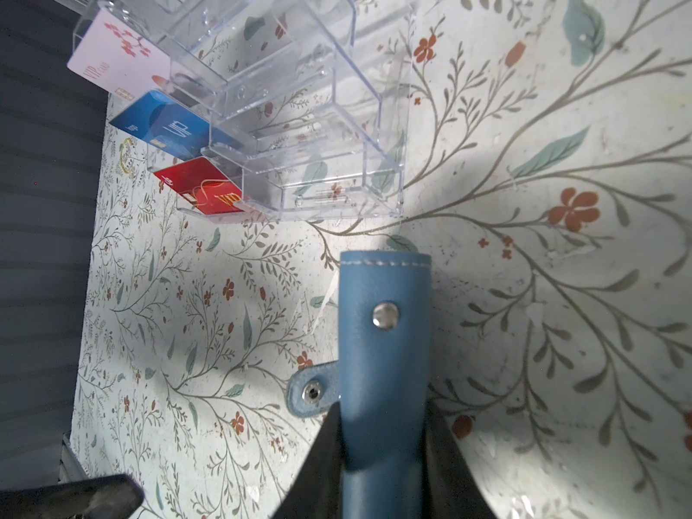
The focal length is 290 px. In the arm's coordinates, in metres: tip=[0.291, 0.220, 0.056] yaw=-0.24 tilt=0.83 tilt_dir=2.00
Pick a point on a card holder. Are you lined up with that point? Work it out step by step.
Card holder: pixel (381, 360)
Spot straight below the gripper: (440, 385)
Offset right in the image ≈ 0.014 m, ignoring height (the point only appears left of the landing spot because of the viewpoint)
Offset up in the image ≈ 0.022 m
Image right, in the arm's axes = (cos(yaw), sin(yaw)) = (cos(-0.24), sin(-0.24)) = (0.971, -0.238)
Image up, in the arm's axes = (-sin(yaw), cos(yaw)) = (0.238, 0.971)
Move = offset right × image right + offset up × image up = 0.014 × (0.971, -0.238) + 0.022 × (0.238, 0.971) = (0.019, 0.018) m
Goal = tip + move = (0.291, 0.220) + (0.019, 0.018) = (0.310, 0.238) m
Distance to move = √(0.019² + 0.018²) = 0.026 m
Lined up (within 0.02 m)? 0.026 ≥ 0.02, so no
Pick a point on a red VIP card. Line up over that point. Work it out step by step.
Red VIP card: pixel (202, 189)
Spot straight below the gripper: (440, 385)
Offset right in the image ≈ -0.168 m
Offset up in the image ≈ 0.113 m
Image right, in the arm's axes = (cos(yaw), sin(yaw)) = (cos(-0.24), sin(-0.24)) = (0.971, -0.238)
Image up, in the arm's axes = (-sin(yaw), cos(yaw)) = (0.238, 0.971)
Move = offset right × image right + offset up × image up = -0.168 × (0.971, -0.238) + 0.113 × (0.238, 0.971) = (-0.136, 0.150) m
Goal = tip + move = (0.291, 0.220) + (-0.136, 0.150) = (0.155, 0.370) m
Distance to move = √((-0.136)² + 0.150²) = 0.202 m
Lined up already (within 0.02 m)? 0.202 ≥ 0.02, so no
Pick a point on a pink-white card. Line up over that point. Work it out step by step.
Pink-white card: pixel (120, 62)
Spot straight below the gripper: (440, 385)
Offset right in the image ≈ -0.156 m
Offset up in the image ≈ 0.167 m
Image right, in the arm's axes = (cos(yaw), sin(yaw)) = (cos(-0.24), sin(-0.24)) = (0.971, -0.238)
Image up, in the arm's axes = (-sin(yaw), cos(yaw)) = (0.238, 0.971)
Move = offset right × image right + offset up × image up = -0.156 × (0.971, -0.238) + 0.167 × (0.238, 0.971) = (-0.112, 0.199) m
Goal = tip + move = (0.291, 0.220) + (-0.112, 0.199) = (0.179, 0.419) m
Distance to move = √((-0.112)² + 0.199²) = 0.228 m
Lined up already (within 0.02 m)? 0.228 ≥ 0.02, so no
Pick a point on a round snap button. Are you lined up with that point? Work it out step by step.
Round snap button: pixel (385, 315)
Spot straight below the gripper: (440, 385)
Offset right in the image ≈ 0.016 m, ignoring height (the point only appears left of the landing spot because of the viewpoint)
Offset up in the image ≈ 0.033 m
Image right, in the arm's axes = (cos(yaw), sin(yaw)) = (cos(-0.24), sin(-0.24)) = (0.971, -0.238)
Image up, in the arm's axes = (-sin(yaw), cos(yaw)) = (0.238, 0.971)
Move = offset right × image right + offset up × image up = 0.016 × (0.971, -0.238) + 0.033 × (0.238, 0.971) = (0.023, 0.028) m
Goal = tip + move = (0.291, 0.220) + (0.023, 0.028) = (0.314, 0.248) m
Distance to move = √(0.023² + 0.028²) = 0.036 m
Lined up (within 0.02 m)? 0.036 ≥ 0.02, so no
